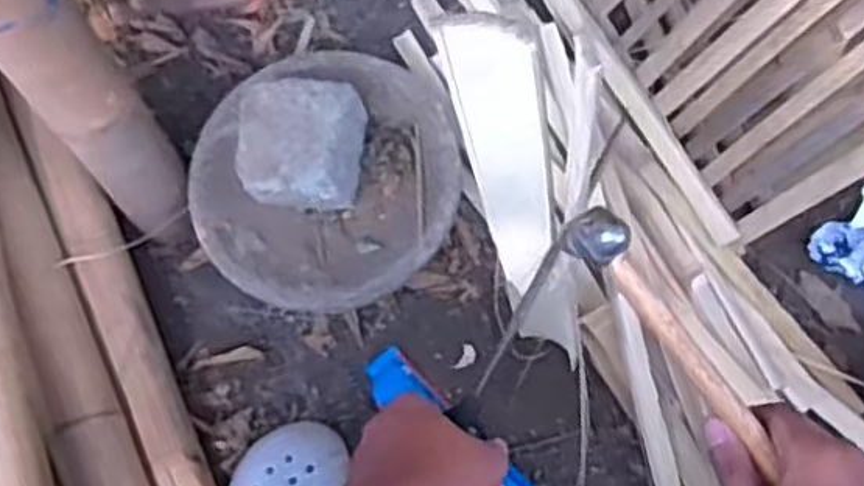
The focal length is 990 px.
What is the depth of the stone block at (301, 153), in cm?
91.5
